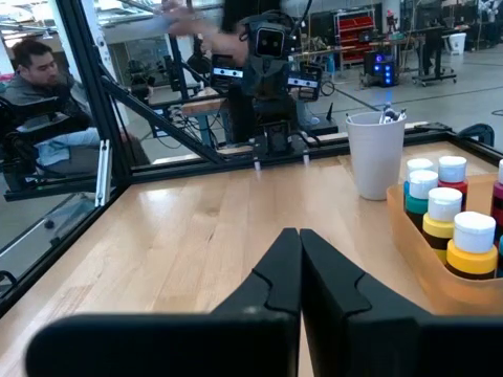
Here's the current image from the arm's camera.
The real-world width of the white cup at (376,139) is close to 7.1 centimetres.
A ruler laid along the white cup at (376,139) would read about 13.8 centimetres.
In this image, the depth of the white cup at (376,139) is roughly 48.1 centimetres.
